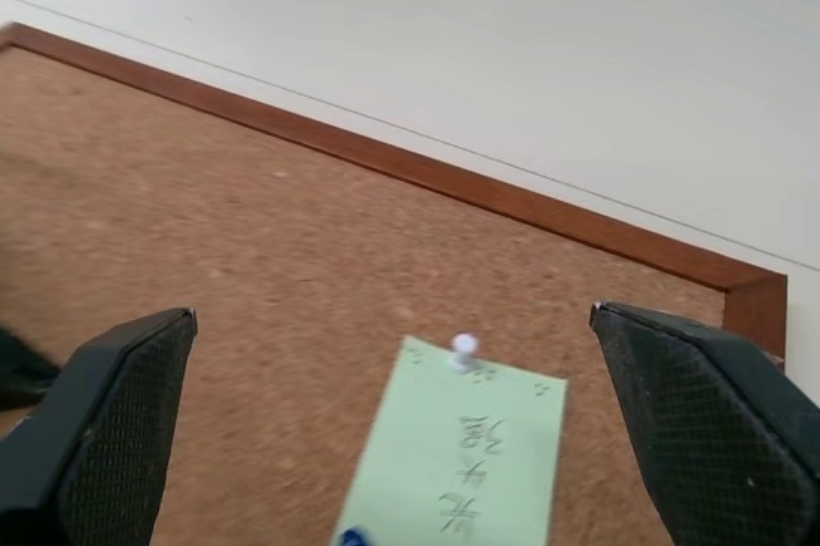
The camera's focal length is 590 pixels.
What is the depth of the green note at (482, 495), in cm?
15.1
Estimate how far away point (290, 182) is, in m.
0.238
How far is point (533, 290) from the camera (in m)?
0.201
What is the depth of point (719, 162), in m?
0.267
